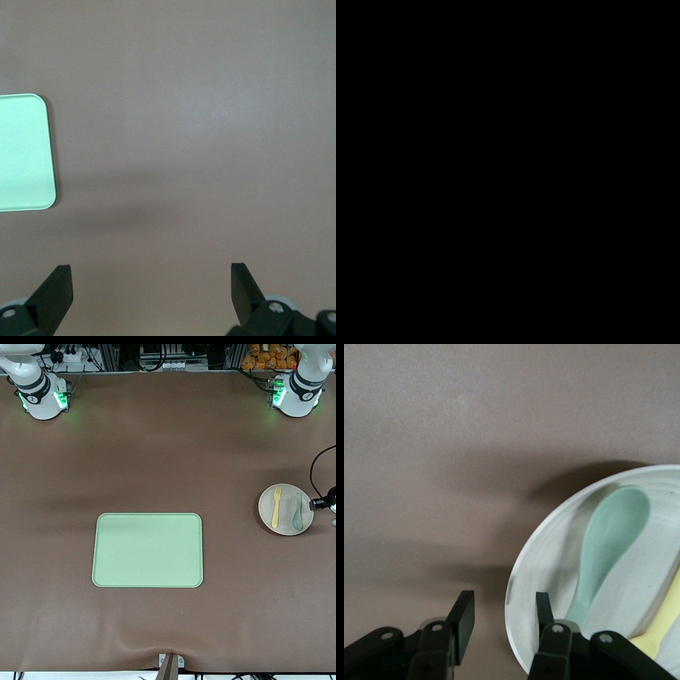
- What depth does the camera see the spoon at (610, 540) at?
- approx. 17.8 cm
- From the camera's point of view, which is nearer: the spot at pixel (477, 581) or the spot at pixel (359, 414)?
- the spot at pixel (359, 414)
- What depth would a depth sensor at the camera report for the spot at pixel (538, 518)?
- approx. 19.0 cm
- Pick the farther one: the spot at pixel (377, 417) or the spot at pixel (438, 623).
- the spot at pixel (377, 417)
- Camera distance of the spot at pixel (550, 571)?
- approx. 19.0 cm
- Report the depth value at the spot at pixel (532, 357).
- approx. 16.2 cm
